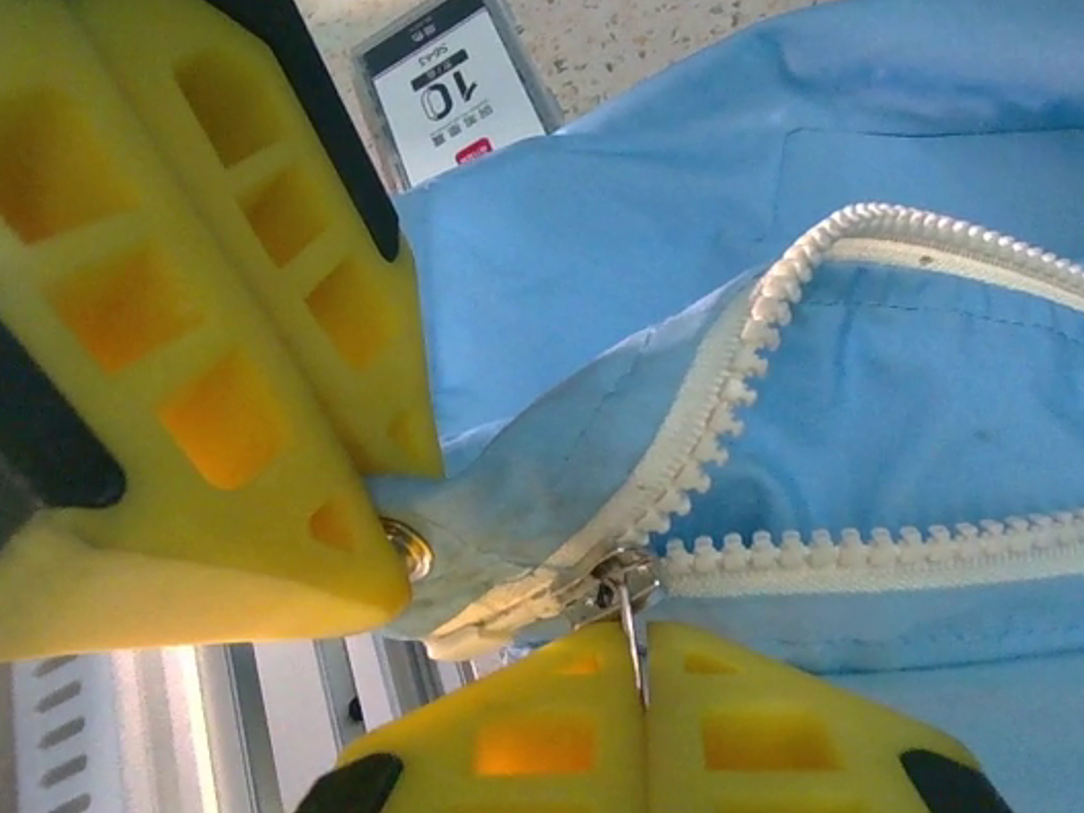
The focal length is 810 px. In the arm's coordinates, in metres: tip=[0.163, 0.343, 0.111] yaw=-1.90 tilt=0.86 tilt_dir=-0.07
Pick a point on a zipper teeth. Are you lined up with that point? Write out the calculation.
Zipper teeth: at (955, 545)
Where the gripper would land, going straight down: (756, 667)
Error right in the picture ≈ 0.039 m
Error up in the picture ≈ 0.021 m
Picture right, in the arm's axes = (cos(yaw), sin(yaw)) = (cos(-1.90), sin(-1.90)) = (-0.323, -0.946)
Picture up, in the arm's axes = (-sin(yaw), cos(yaw)) = (0.946, -0.323)
Move = error right × picture right + error up × picture up = 0.039 × (-0.323, -0.946) + 0.021 × (0.946, -0.323) = (0.007, -0.044) m
Goal = tip + move = (0.163, 0.343) + (0.007, -0.044) = (0.170, 0.299) m
Distance to move = √(0.007² + (-0.044)²) = 0.045 m
Lined up (within 0.02 m)? 0.045 ≥ 0.02, so no
